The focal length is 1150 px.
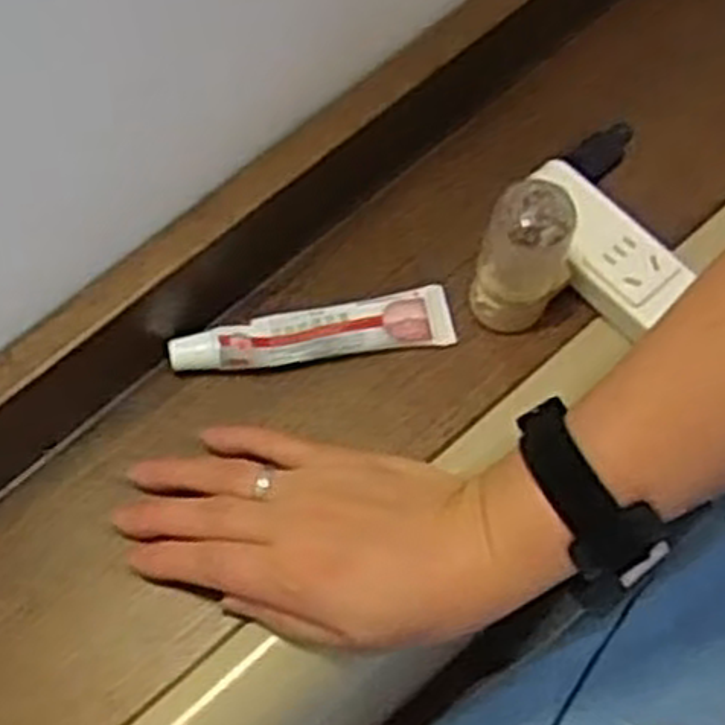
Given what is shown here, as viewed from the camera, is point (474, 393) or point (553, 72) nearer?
point (474, 393)

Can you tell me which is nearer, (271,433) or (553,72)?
(271,433)

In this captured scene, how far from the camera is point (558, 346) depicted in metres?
0.52

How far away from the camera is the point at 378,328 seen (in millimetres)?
515

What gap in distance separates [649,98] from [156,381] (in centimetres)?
27.7

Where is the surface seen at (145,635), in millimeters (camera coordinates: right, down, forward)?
(-89, 113, 463)

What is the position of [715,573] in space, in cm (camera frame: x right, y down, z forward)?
(19.7, 11.9, 66.1)

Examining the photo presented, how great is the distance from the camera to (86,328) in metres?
0.46

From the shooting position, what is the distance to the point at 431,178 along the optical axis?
55.5 cm

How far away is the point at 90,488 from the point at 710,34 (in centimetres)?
38.3

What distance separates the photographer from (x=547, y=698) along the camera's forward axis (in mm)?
634

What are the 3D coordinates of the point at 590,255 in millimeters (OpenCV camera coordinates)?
(99, -47, 513)

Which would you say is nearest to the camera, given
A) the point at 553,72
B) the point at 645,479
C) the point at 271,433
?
the point at 645,479

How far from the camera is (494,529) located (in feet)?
1.47

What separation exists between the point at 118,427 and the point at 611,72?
299mm

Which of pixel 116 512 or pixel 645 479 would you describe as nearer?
pixel 645 479

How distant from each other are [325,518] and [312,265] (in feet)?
0.46

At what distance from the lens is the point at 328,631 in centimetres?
44.2

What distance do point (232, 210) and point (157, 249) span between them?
0.117 ft

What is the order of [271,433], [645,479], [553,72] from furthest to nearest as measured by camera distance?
1. [553,72]
2. [271,433]
3. [645,479]

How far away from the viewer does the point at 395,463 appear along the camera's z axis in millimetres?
477

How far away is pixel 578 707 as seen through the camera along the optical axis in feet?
2.06

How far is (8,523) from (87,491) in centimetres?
3.7
